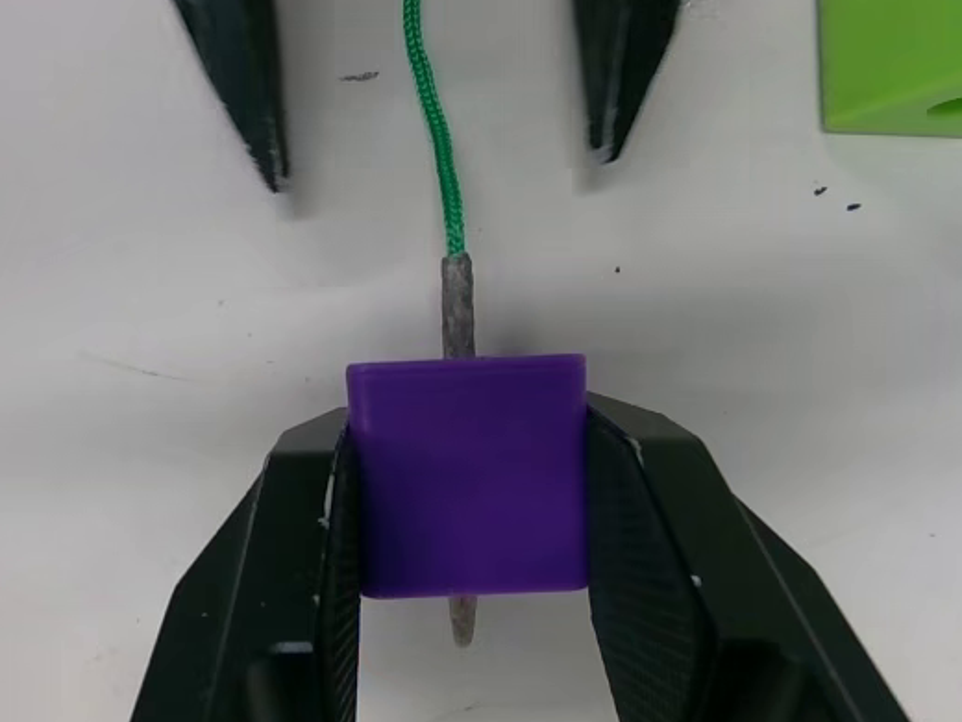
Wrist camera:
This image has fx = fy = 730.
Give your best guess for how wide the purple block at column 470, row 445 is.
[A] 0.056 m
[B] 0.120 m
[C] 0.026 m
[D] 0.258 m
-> C
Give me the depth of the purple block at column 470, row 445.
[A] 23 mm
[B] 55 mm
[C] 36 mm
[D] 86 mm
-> D
